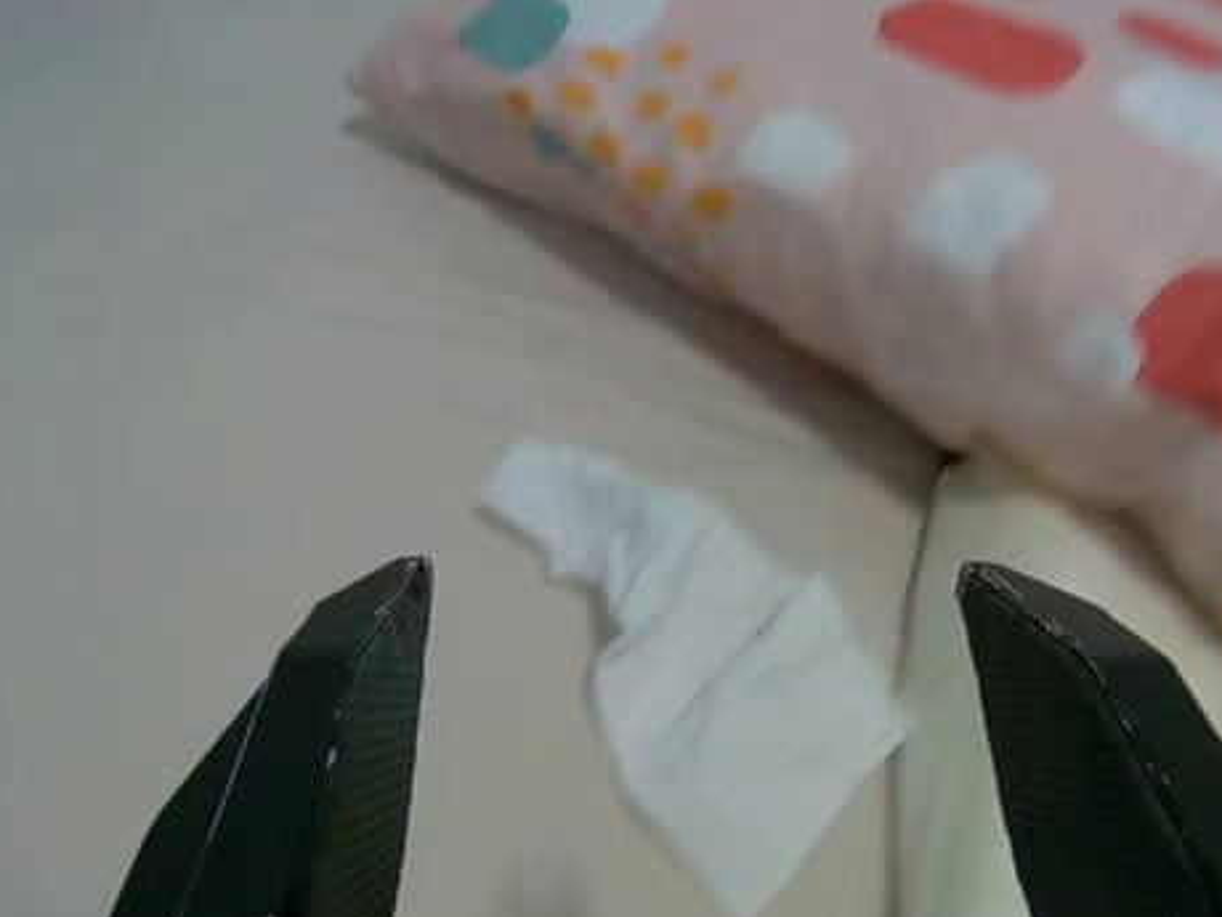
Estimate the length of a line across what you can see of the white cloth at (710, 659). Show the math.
Actual size ≈ 15.2 cm
Edge pixels: (589, 452), (816, 839)
Size in the image = √((816 − 589)² + (839 − 452)²) = 449 px
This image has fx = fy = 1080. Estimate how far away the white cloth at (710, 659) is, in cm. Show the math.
Depth = focal length × actual size / size in the image = 1080 × 15.2 / 449 = 36.6 cm
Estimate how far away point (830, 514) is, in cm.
42.5
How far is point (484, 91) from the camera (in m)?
0.472
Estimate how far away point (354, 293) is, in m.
0.484
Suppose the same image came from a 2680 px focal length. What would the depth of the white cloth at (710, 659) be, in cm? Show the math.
Depth = focal length × actual size / size in the image = 2680 × 15.2 / 449 = 90.7 cm
